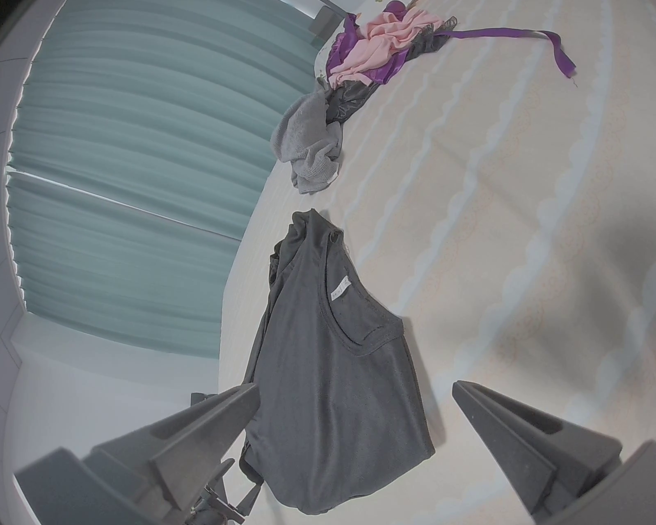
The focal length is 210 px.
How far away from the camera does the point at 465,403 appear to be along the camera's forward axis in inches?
2.61

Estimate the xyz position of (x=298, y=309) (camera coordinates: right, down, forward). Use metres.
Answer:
(-0.048, 0.073, 0.332)

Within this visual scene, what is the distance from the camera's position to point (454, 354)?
124 millimetres

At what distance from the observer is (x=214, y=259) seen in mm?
1742

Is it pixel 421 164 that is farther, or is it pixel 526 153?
pixel 421 164

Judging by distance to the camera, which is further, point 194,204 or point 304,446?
point 194,204

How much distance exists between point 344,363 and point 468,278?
0.494 feet

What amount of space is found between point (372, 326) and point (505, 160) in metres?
0.19

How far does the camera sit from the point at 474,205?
0.466 ft

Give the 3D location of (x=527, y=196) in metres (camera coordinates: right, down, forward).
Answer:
(0.134, -0.049, 0.106)

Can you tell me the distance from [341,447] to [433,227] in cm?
23.2

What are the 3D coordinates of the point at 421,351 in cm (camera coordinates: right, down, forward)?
(7.2, 6.9, 14.7)

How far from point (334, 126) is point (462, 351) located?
49.0 cm

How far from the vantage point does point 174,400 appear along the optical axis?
1.79m

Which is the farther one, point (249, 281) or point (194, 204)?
point (194, 204)

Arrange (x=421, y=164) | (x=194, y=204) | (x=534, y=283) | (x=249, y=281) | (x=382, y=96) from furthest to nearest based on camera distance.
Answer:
(x=194, y=204) → (x=249, y=281) → (x=382, y=96) → (x=421, y=164) → (x=534, y=283)

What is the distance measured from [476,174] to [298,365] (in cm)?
31.0

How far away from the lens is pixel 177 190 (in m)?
1.36

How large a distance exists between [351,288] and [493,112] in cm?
23.4

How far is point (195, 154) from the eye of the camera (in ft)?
4.19

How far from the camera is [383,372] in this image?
162 millimetres

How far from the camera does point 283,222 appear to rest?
1.874 feet

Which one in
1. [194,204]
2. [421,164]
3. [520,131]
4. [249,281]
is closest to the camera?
[520,131]
